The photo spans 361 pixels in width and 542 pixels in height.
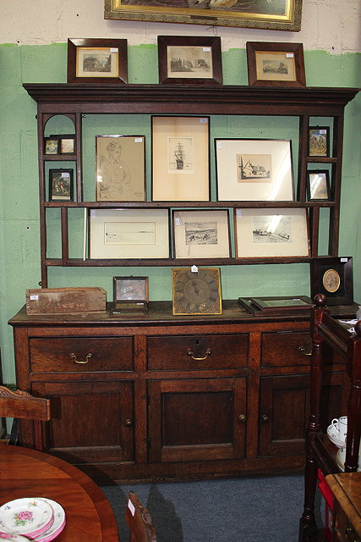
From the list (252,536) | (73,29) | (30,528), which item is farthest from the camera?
(73,29)

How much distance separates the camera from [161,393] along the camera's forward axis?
104 inches

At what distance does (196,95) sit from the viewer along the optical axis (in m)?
2.72

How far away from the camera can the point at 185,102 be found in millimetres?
2791

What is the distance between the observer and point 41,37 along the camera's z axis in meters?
2.82

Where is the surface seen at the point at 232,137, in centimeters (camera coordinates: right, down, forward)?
(32, -83, 299)

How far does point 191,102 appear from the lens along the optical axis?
2.79 m

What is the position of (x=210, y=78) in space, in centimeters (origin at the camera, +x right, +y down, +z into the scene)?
(17, -113, 282)

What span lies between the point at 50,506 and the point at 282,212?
7.38 ft

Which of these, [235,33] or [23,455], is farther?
[235,33]

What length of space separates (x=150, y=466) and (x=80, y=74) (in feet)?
7.42

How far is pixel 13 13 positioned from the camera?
279 cm

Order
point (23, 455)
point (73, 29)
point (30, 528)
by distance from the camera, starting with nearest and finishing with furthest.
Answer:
point (30, 528), point (23, 455), point (73, 29)

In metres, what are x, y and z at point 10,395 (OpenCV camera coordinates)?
(-0.62, 0.46, 1.77)

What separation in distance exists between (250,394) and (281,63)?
1.94 metres

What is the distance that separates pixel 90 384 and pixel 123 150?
137 cm

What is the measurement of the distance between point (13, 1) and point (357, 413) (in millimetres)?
2819

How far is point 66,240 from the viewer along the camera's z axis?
283 centimetres

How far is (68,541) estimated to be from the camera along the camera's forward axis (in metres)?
1.15

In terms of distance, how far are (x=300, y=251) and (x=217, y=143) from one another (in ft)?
2.77

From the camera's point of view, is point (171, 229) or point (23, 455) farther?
point (171, 229)

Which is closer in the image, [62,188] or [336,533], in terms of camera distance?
[336,533]

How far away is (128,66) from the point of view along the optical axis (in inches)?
114
